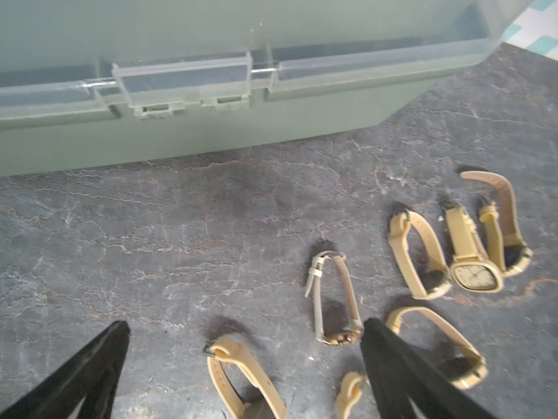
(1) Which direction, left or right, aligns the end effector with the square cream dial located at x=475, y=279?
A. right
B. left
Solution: A
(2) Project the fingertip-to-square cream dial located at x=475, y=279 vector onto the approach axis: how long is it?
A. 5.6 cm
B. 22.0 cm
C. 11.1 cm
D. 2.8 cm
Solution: C
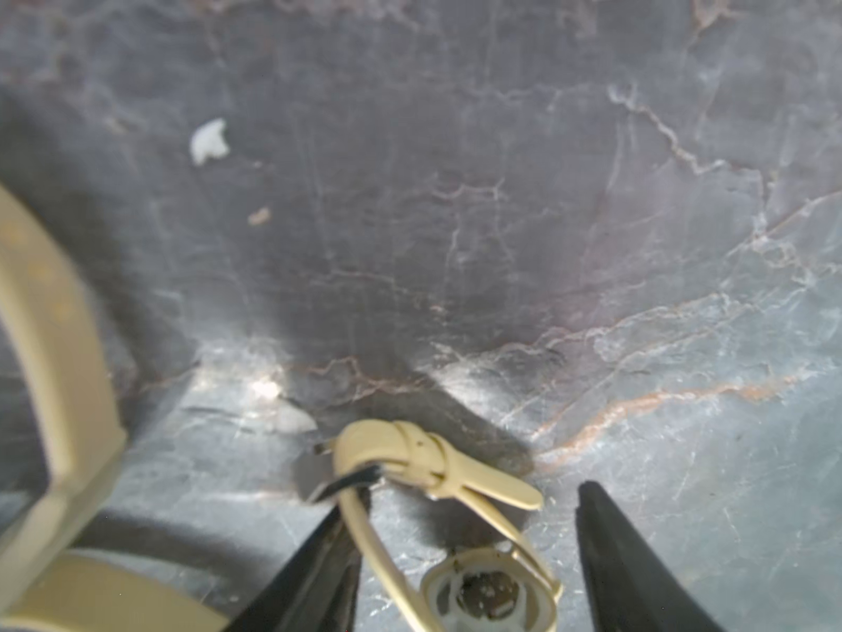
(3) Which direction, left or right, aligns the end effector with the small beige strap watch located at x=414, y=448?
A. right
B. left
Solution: B
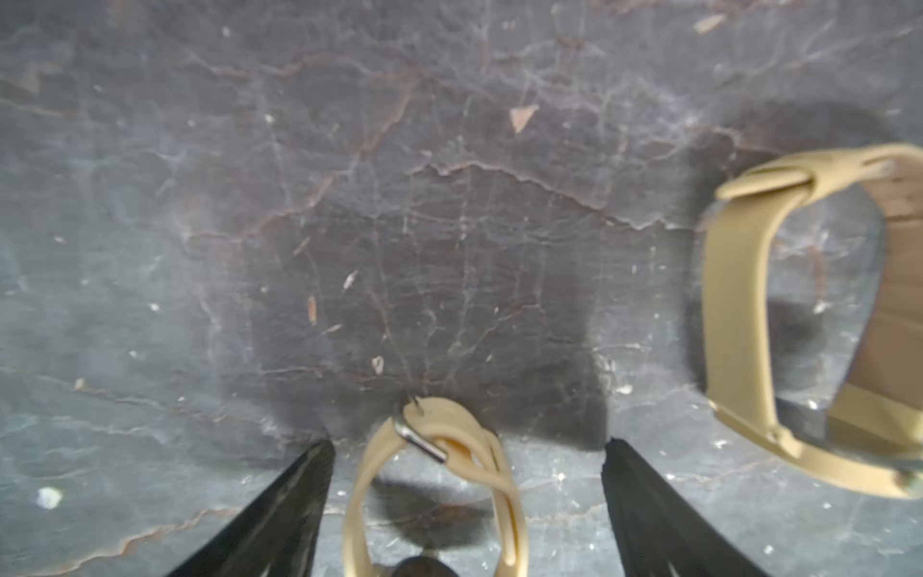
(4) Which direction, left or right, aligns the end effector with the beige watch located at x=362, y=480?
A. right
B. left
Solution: B
